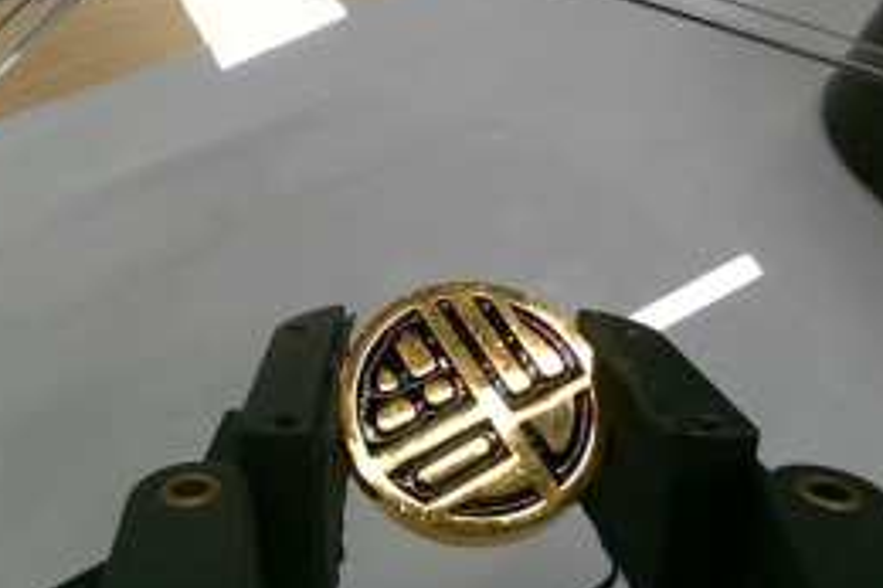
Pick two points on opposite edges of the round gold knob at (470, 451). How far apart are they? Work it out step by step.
Actual span ≈ 3.4 cm
Endpoints: (470, 283), (470, 542)
Apparent span = 542 - 283 = 259 px
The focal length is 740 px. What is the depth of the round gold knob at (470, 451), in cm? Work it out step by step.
Depth = focal length · actual span / apparent span = 740 · 3.4 / 259 = 9.7 cm
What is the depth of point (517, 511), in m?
0.084
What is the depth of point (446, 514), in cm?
8.4
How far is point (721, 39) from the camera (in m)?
0.273
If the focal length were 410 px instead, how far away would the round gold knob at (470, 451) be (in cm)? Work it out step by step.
Depth = focal length · actual span / apparent span = 410 · 3.4 / 259 = 5.4 cm
